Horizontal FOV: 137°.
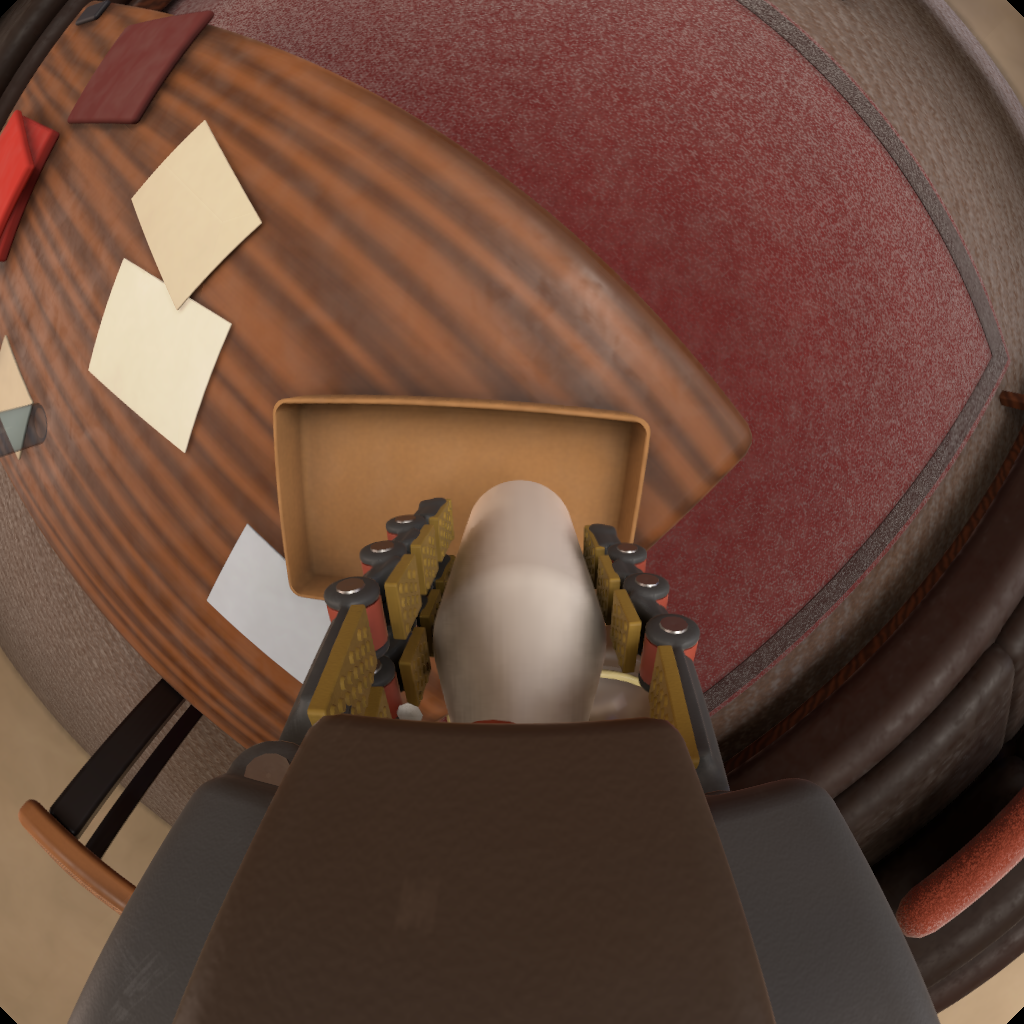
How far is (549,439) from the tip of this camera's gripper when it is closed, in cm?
20.7

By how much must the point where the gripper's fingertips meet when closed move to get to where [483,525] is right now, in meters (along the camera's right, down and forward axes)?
(-0.015, -0.015, 0.013)

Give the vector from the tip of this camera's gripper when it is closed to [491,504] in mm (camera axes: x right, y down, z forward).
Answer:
(-12, -24, 39)

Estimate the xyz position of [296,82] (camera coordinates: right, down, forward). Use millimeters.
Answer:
(-220, -438, 238)

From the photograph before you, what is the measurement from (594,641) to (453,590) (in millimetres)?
48

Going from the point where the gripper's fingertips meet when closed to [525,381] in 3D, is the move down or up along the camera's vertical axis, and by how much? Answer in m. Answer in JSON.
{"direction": "up", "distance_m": 0.129}

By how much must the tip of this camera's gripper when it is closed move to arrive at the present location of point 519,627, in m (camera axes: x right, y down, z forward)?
(-0.001, 0.010, -0.055)

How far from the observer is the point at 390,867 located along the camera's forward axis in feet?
0.060

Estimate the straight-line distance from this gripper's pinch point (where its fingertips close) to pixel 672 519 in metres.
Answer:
0.261

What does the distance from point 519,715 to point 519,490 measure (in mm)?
139

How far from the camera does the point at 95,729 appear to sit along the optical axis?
1274 mm

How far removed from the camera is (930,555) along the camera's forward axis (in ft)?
2.787

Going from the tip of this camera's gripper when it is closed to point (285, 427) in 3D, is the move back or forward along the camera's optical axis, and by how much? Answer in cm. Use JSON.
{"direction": "forward", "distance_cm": 15.7}

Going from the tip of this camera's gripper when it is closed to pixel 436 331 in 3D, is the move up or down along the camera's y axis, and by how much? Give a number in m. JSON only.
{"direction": "up", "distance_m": 0.171}

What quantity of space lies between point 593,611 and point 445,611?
4.6 centimetres

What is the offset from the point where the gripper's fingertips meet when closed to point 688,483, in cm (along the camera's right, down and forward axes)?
(15.8, -4.7, 20.1)

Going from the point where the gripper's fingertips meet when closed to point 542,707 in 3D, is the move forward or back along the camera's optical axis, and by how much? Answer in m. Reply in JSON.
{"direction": "back", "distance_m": 0.074}

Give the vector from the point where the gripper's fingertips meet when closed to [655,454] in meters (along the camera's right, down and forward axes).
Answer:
(0.124, -0.071, 0.193)

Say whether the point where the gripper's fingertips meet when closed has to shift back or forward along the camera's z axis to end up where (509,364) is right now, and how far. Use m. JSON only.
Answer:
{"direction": "forward", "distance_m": 0.172}

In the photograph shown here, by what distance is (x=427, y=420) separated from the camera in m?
0.352
